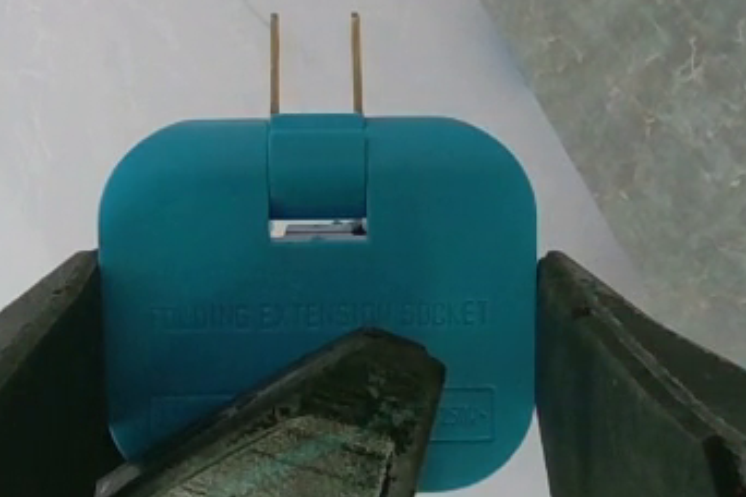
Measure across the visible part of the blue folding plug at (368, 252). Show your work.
True span ≈ 6.1 cm
Endpoints: (100, 248), (534, 255)
Apparent span = sqrt((534 - 100)^2 + (255 - 248)^2) = 434 px
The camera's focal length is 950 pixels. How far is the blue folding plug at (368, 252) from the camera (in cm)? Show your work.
Distance from the camera = focal length * true span / apparent span = 950 * 6.1 / 434 = 13.4 cm
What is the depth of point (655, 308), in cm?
74.9
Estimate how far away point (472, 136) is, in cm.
13.4
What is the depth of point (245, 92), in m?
0.79
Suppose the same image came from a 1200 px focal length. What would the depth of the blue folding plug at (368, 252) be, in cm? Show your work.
Distance from the camera = focal length * true span / apparent span = 1200 * 6.1 / 434 = 16.9 cm
